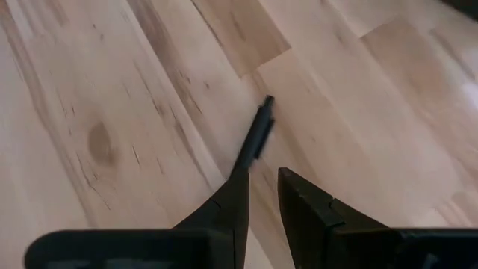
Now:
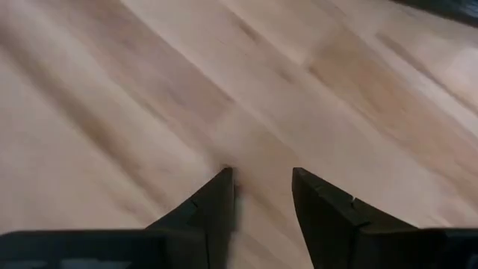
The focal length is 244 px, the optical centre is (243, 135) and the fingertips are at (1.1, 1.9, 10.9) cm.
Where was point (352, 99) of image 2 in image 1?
[396, 78]
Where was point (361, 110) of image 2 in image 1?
[401, 87]
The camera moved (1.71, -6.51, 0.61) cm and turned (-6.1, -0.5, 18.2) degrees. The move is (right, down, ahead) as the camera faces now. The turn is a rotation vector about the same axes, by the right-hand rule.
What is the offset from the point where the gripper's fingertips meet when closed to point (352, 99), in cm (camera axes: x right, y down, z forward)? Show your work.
In image 1: (396, 78)
Lens distortion: small
With the camera's turn undone = (396, 78) rotated by (6.1, 0.5, -18.2) degrees = (375, 2)
Shift in y = 2 - 99 = -97 px
Pixels from centre = 2 - 135 = -133 px
Depth = (focal length · move down - pixels from centre · move ahead) / shift = (244 · (-6.51) - (-133) · 0.61) / (-97) = (-1588.44 - (-81.13)) / (-97) = -1507.31 / (-97) = 15.5 cm
Right of the camera = (x - centre x) · depth / focal length = (352 - 243) · 15.5 / 244 = 6.9 cm
Down from the camera = (y - centre y) · depth / focal length = (99 - 135) · 15.5 / 244 = -2.3 cm
From the fingertips = (right, down, depth) - fingertips = (6.9, -2.3, 15.5) - (1.1, 1.9, 10.9) = (5.8, -4.2, 4.6) cm
Between the fingers? no
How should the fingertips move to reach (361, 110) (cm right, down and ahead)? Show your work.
In image 1: (401, 87)
Lens distortion: small
With the camera's turn undone = (401, 87) rotated by (6.1, 0.5, -18.2) degrees = (382, 9)
Shift in y = 9 - 110 = -101 px
Pixels from centre = 9 - 135 = -126 px
Depth = (focal length · move down - pixels from centre · move ahead) / shift = (244 · (-6.51) - (-126) · 0.61) / (-101) = (-1588.44 - (-76.86)) / (-101) = -1511.58 / (-101) = 15.0 cm
Right of the camera = (x - centre x) · depth / focal length = (361 - 243) · 15.0 / 244 = 7.3 cm
Down from the camera = (y - centre y) · depth / focal length = (110 - 135) · 15.0 / 244 = -1.5 cm
From the fingertips = (right, down, depth) - fingertips = (7.3, -1.5, 15.0) - (1.1, 1.9, 10.9) = (6.2, -3.4, 4.1) cm
Between the fingers? no
